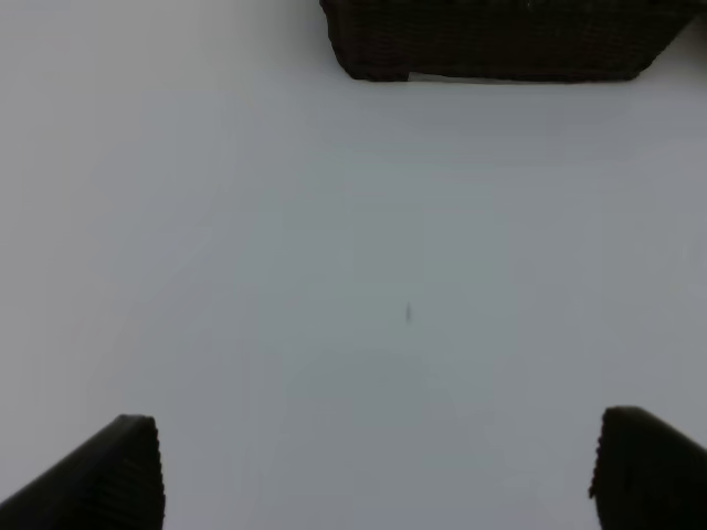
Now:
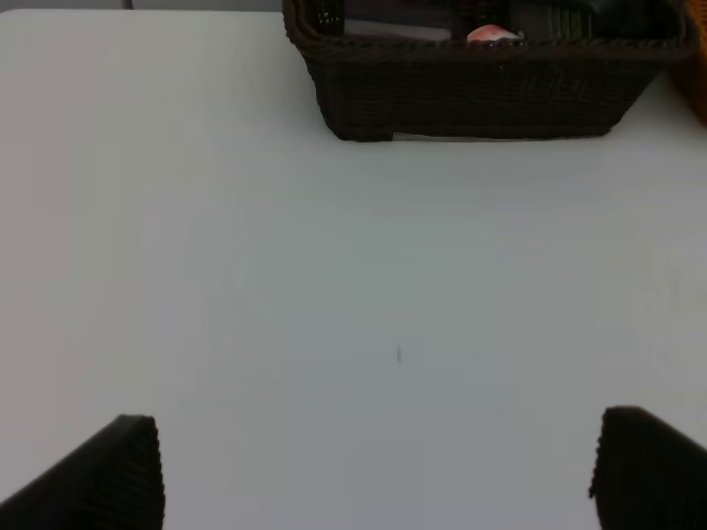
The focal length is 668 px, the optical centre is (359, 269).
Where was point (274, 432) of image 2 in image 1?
[280, 387]
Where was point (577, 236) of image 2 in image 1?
[598, 190]
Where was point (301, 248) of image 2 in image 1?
[309, 196]
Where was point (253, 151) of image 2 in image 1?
[261, 90]
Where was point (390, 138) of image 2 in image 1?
[406, 78]
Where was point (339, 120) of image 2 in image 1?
[352, 58]
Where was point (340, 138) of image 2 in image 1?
[353, 77]
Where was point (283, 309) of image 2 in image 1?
[290, 260]
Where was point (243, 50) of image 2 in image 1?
out of view
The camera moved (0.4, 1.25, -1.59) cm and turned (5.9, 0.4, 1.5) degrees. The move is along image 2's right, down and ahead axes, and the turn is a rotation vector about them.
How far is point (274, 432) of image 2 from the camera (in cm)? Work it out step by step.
In image 1: (280, 387)
Lens distortion: small
Corrected for the turn = (280, 387) rotated by (-5.9, -0.4, -1.5) degrees = (277, 462)
Shift in y = 462 - 432 = 30 px
Pixels from centre = 462 - 269 = 193 px
Depth = (focal length * move down - pixels from centre * move ahead) / shift = (668 * 1.25 - 193 * (-1.59)) / 30 = (835 - (-306.87)) / 30 = 1141.87 / 30 = 38.1 cm
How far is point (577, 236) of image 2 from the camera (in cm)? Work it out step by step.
In image 1: (598, 190)
Lens distortion: small
Corrected for the turn = (598, 190) rotated by (-5.9, -0.4, -1.5) degrees = (590, 253)
Shift in y = 253 - 236 = 17 px
Pixels from centre = 253 - 269 = -16 px
Depth = (focal length * move down - pixels from centre * move ahead) / shift = (668 * 1.25 - (-16) * (-1.59)) / 17 = (835 - 25.44) / 17 = 809.56 / 17 = 47.6 cm
